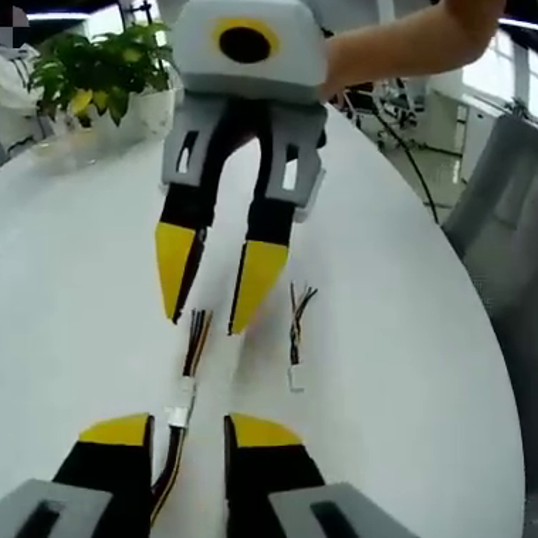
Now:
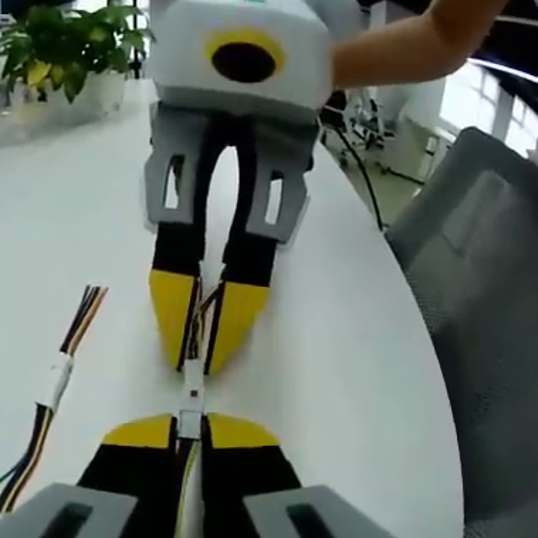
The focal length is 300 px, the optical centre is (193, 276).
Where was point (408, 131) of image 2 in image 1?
[437, 103]
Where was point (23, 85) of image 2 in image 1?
[63, 113]
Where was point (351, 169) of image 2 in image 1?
[389, 150]
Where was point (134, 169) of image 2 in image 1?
hidden
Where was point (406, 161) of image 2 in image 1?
[440, 134]
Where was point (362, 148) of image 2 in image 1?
[397, 127]
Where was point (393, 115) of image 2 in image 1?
[421, 90]
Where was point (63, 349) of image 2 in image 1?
[185, 372]
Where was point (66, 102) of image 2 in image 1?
[112, 126]
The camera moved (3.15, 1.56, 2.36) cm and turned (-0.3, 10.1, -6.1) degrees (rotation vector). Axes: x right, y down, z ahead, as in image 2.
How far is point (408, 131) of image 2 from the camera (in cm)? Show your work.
Match in image 1: (437, 103)
Lens distortion: too large to triangulate
Depth ≈ 247.3 cm
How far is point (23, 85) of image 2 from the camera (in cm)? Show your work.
Match in image 1: (63, 113)
Lens distortion: too large to triangulate
Depth ≈ 54.6 cm
